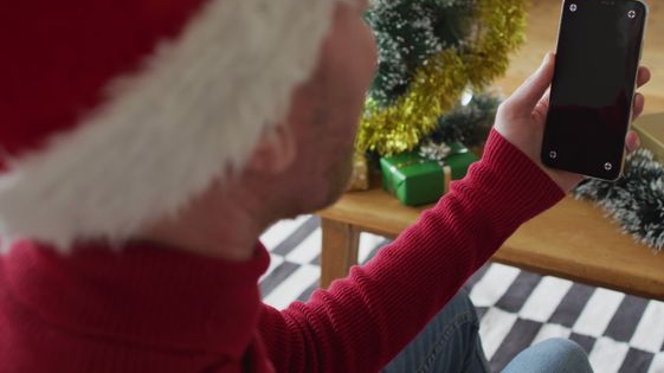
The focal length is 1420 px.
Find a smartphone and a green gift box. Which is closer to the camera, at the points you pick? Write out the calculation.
Smartphone: pixel (593, 83), depth ≈ 134.2 cm
Green gift box: pixel (424, 173), depth ≈ 152.9 cm
Comparison: 134.2 < 152.9
Answer: smartphone
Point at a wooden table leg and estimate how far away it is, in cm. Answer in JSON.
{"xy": [337, 250], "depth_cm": 162.8}
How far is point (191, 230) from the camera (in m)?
1.012
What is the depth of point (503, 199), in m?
1.296
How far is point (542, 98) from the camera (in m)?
1.363
